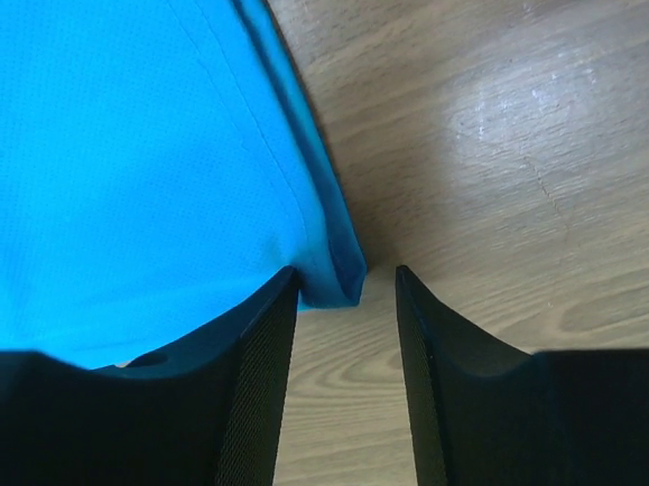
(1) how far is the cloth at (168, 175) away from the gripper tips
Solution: The fingertips are 6.5cm from the cloth at (168, 175).
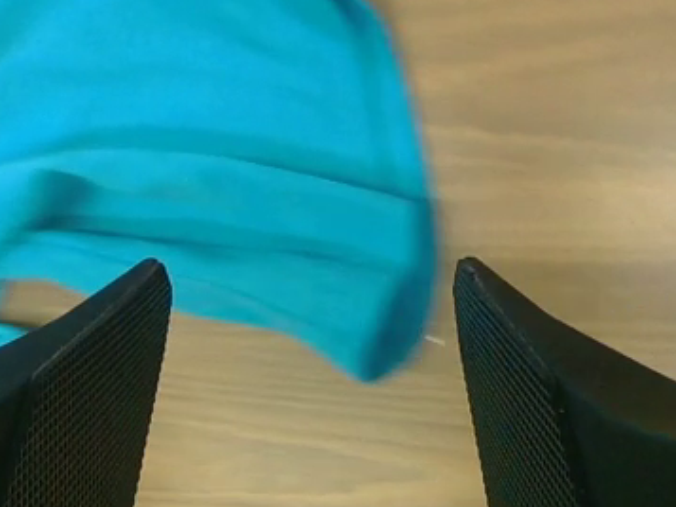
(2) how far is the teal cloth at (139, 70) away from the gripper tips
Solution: The fingertips are 20.9cm from the teal cloth at (139, 70).
